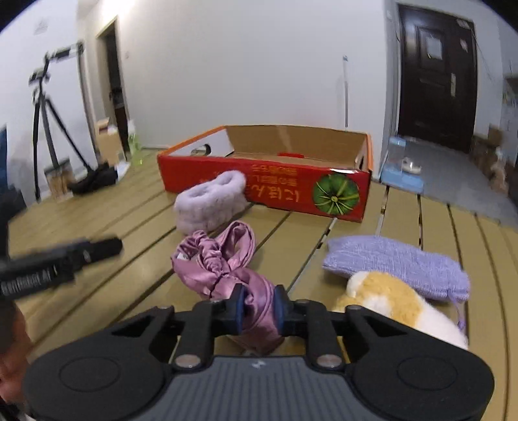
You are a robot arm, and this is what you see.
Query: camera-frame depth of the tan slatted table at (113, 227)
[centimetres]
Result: About 32.2cm.
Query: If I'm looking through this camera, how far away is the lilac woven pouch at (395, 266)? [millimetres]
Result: About 168mm.
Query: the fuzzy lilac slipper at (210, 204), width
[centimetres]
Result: About 5.6cm.
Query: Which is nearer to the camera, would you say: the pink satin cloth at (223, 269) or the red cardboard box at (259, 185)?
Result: The pink satin cloth.
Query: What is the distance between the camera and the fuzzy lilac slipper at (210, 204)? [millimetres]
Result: About 259mm.
